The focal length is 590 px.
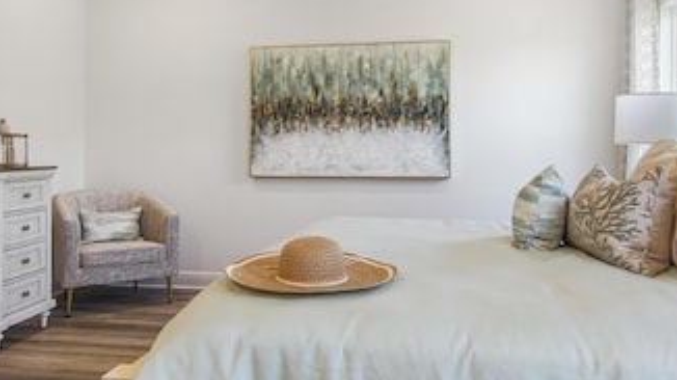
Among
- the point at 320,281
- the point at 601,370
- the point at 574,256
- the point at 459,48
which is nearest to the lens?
the point at 601,370

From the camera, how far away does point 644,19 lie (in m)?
3.78

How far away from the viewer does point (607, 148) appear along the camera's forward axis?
170 inches

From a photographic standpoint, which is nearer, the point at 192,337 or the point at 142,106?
the point at 192,337

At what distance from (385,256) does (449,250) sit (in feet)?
0.85

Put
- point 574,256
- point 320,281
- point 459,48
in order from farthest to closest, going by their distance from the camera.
1. point 459,48
2. point 574,256
3. point 320,281

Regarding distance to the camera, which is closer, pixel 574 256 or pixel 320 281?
pixel 320 281

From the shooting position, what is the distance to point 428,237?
2446 mm

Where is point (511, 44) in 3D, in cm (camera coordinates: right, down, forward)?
(127, -108, 434)

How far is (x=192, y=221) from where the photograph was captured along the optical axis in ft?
15.7

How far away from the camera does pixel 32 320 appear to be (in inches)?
153

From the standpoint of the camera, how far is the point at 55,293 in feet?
14.3

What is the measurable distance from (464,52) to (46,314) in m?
3.38

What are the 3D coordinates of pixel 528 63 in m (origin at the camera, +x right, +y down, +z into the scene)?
(1.38, -0.94, 4.33)

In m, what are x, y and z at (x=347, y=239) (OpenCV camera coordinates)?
(0.03, 0.19, 2.36)

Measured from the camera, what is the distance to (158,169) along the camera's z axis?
4762 mm

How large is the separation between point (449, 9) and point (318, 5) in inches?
39.4

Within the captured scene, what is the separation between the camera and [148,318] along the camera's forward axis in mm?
3983

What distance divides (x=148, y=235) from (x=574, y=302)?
3.59 metres

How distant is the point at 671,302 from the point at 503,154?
2997 millimetres

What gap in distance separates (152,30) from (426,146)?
2.41 m

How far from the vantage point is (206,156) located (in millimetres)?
4716

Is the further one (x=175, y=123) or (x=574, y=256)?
(x=175, y=123)
